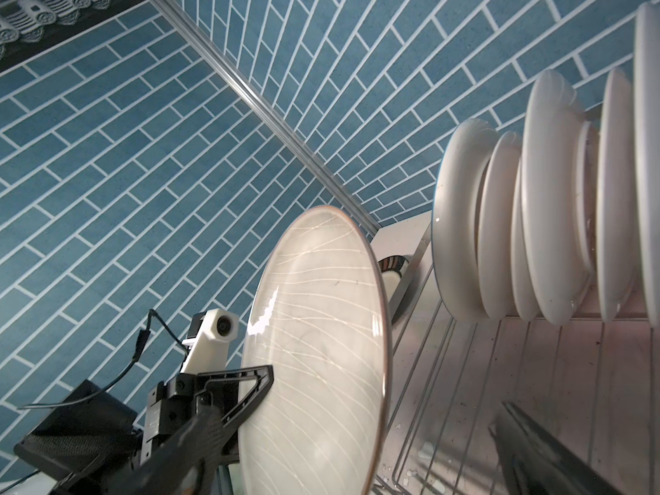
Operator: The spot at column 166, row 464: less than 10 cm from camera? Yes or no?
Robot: yes
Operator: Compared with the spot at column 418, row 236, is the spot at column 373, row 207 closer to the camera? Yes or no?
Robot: no
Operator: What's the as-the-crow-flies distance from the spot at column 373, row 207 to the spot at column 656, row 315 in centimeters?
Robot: 76.8 cm
